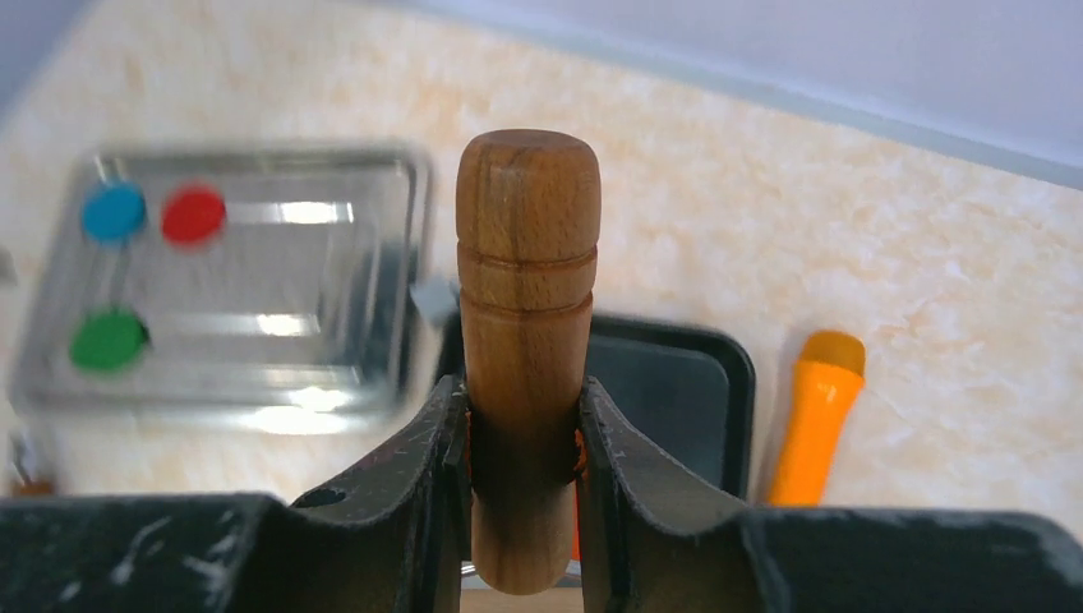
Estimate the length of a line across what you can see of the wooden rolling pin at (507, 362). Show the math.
Physical size ≈ 2.5 cm
Edge pixels: (466, 362), (584, 362)
Apparent size = 584 - 466 = 118 px
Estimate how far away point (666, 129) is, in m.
0.507
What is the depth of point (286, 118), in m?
0.541
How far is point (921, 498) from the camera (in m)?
0.399
